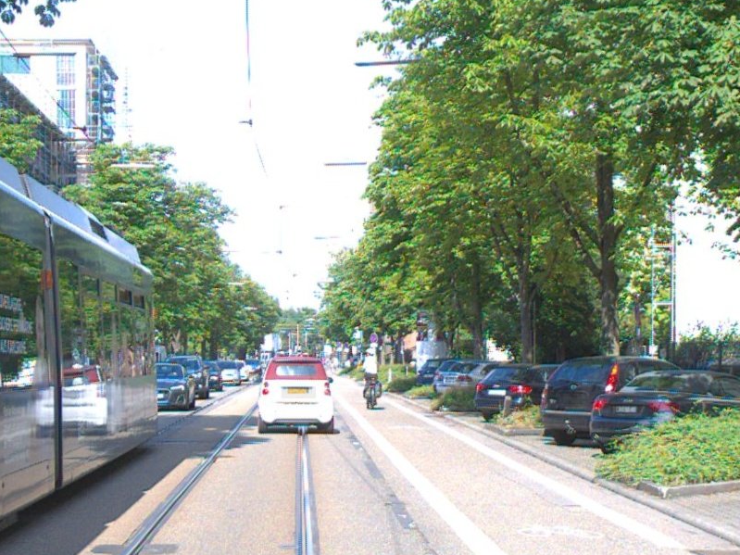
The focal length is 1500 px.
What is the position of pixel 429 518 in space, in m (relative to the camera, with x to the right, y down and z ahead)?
(0.58, 2.26, 14.64)

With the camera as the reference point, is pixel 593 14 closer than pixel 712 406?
Yes

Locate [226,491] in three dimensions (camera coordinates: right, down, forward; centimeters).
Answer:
(-168, 238, 1734)

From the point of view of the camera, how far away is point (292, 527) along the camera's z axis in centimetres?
1374

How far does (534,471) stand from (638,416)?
115 inches

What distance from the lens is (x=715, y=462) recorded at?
741 inches

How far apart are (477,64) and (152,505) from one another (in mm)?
18847

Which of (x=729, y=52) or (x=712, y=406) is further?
(x=712, y=406)

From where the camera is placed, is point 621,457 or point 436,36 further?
point 436,36

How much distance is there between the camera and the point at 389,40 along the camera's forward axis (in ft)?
110

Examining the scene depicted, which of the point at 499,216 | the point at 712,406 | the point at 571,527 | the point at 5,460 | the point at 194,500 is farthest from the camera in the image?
the point at 499,216

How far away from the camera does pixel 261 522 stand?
14249 mm

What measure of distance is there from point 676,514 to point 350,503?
3.48m

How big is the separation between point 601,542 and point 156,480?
7580 millimetres

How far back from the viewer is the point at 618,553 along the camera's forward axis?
12.3 metres

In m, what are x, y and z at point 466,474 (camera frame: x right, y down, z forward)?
(1.32, 2.57, 20.39)

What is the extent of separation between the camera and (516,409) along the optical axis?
3597 cm

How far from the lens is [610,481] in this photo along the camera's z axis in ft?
64.0

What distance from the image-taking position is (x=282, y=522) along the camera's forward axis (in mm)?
14144

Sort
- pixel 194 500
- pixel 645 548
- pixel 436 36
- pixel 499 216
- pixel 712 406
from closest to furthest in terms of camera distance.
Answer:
1. pixel 645 548
2. pixel 194 500
3. pixel 712 406
4. pixel 436 36
5. pixel 499 216

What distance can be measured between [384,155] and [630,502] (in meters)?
44.7

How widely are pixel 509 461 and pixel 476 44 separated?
13.2m

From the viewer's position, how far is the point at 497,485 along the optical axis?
748 inches
